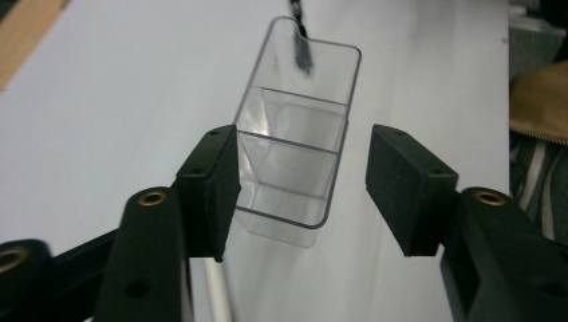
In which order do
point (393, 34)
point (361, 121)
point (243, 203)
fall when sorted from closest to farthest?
point (243, 203), point (361, 121), point (393, 34)

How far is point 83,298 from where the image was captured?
6.6 cm

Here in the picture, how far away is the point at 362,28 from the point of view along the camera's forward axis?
31.3 centimetres

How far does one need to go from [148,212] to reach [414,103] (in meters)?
0.267

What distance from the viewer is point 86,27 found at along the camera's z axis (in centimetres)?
34.1

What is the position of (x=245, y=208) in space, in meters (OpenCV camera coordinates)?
(-0.019, 0.024, 0.146)

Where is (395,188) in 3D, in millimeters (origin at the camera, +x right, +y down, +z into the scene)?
(35, 9, 91)

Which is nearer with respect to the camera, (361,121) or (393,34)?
(361,121)

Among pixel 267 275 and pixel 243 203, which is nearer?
pixel 267 275

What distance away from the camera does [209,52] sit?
31.4 centimetres

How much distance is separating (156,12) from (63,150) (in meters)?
0.187

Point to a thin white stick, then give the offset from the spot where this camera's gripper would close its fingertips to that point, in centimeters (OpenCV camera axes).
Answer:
[216, 290], offset (-5.7, 10.4, 11.7)

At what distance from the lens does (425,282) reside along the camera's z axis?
8.68 inches

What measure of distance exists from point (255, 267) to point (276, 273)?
0.058 ft

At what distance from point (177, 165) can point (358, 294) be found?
18.9cm

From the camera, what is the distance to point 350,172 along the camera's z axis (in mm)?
255

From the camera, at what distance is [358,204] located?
0.245 m

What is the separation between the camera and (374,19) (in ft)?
1.037
